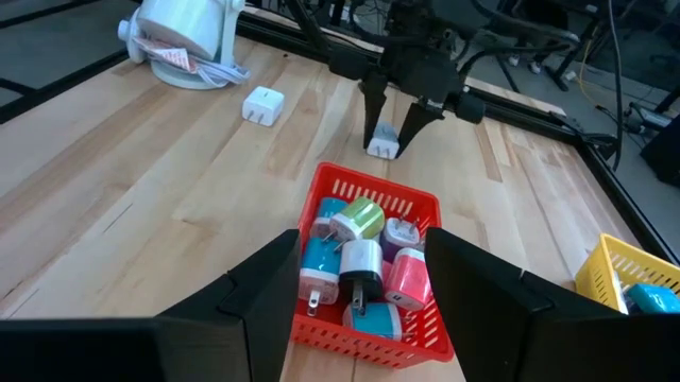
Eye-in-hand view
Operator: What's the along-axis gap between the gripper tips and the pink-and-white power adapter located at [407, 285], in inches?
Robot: 4.1in
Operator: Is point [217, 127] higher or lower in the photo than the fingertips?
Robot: Higher
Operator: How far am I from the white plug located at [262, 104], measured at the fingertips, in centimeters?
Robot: 34.6cm
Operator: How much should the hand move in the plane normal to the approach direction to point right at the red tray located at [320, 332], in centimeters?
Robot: Left by 2.2cm / down by 10.6cm
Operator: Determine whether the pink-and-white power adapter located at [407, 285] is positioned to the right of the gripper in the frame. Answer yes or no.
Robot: Yes
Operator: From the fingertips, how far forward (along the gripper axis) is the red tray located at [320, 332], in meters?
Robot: 0.076m
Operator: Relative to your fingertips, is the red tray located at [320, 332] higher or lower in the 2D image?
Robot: Lower
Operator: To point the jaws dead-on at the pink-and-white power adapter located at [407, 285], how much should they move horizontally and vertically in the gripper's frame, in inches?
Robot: Right by 1.4in / down by 3.6in
